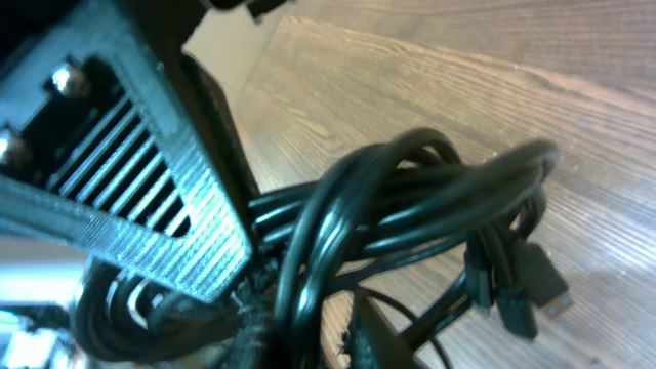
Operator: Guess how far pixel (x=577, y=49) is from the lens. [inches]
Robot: 10.9
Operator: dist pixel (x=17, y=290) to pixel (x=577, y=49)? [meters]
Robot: 0.551
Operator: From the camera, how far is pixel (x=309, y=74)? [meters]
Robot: 0.629
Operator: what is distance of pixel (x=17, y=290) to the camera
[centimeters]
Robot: 31.5
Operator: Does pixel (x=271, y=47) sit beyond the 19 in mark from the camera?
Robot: yes
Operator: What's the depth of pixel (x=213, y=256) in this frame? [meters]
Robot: 0.068
